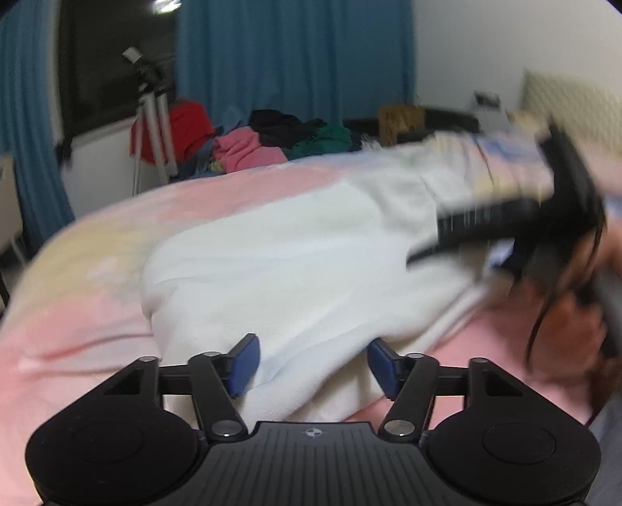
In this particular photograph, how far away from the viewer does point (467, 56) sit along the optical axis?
1.43 meters

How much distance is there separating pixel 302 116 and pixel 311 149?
548mm

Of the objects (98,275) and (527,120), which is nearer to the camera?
(98,275)

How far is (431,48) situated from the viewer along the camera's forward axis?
1.65 m

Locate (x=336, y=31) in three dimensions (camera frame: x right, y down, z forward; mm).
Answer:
(160, -1465, 1545)

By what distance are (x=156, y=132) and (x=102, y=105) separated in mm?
832

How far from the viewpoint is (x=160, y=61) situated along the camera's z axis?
4.434 ft

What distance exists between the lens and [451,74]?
161.3 centimetres

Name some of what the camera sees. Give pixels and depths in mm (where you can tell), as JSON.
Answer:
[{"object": "white garment", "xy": [292, 265]}, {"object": "bed", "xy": [74, 312], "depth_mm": 319}, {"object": "tripod", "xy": [151, 126], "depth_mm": 1018}]

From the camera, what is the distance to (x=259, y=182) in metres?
0.67

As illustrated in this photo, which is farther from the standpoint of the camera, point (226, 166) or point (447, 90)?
point (447, 90)

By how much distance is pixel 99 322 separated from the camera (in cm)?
30.8

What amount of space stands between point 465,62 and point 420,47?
1.468 feet

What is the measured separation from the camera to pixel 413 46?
69.09 inches

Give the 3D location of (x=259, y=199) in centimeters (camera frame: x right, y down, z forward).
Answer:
(-10.7, -11.3, 60.7)

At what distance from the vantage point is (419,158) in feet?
2.63

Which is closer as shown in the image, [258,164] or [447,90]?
[258,164]

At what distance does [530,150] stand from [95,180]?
2247mm
